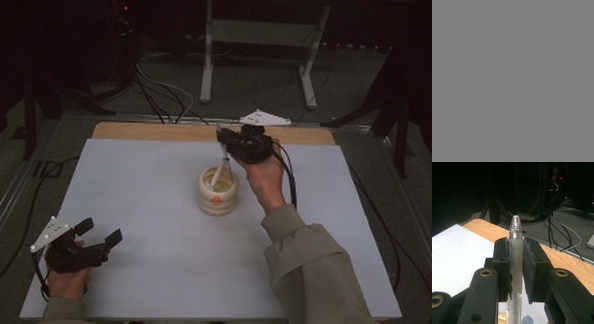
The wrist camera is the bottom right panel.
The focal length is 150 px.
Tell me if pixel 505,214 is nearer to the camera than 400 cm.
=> yes
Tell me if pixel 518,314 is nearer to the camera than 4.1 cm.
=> no
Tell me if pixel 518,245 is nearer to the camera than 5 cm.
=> no
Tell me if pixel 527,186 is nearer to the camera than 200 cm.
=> yes
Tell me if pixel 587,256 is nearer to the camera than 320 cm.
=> yes
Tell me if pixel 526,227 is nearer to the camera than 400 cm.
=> yes
